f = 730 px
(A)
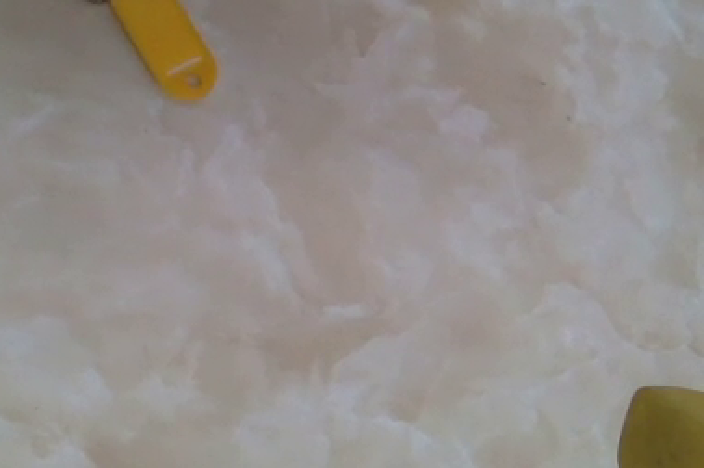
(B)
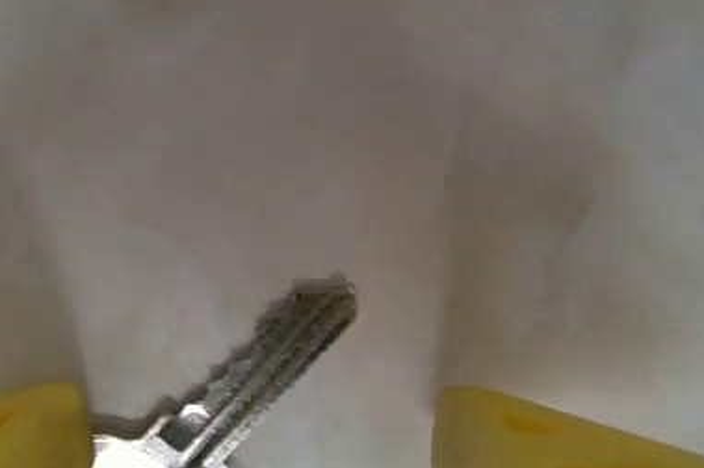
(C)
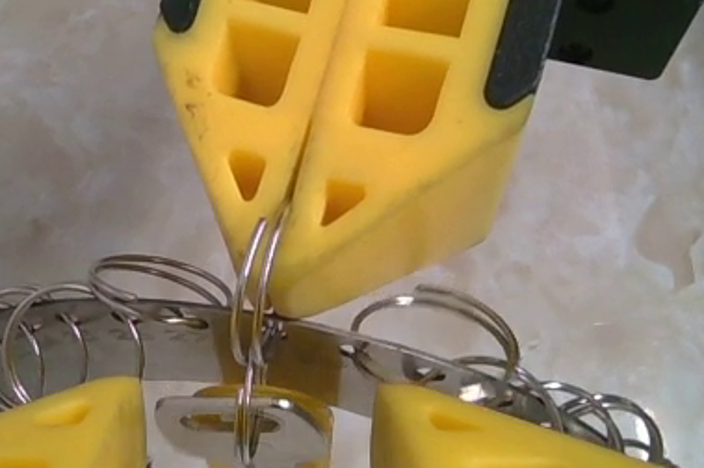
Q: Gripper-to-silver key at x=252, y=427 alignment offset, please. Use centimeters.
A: left: 0.1 cm, down: 1.2 cm
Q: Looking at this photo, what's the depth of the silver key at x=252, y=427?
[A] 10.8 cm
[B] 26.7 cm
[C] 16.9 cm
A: A
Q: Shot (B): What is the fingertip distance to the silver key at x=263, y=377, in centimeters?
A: 0.5 cm
